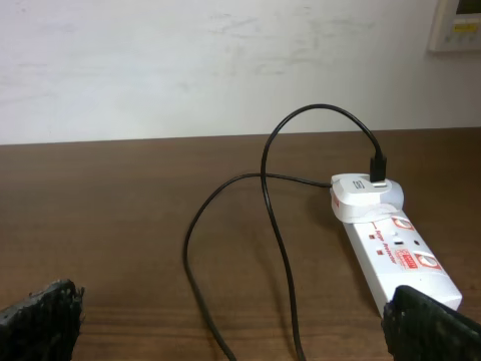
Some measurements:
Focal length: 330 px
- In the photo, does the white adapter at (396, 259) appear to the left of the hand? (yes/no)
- no
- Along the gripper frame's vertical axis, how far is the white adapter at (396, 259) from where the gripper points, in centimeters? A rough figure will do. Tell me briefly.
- Shift 12 centimeters down.
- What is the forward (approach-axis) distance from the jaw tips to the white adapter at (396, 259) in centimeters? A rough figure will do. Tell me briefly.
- 17 centimeters more.
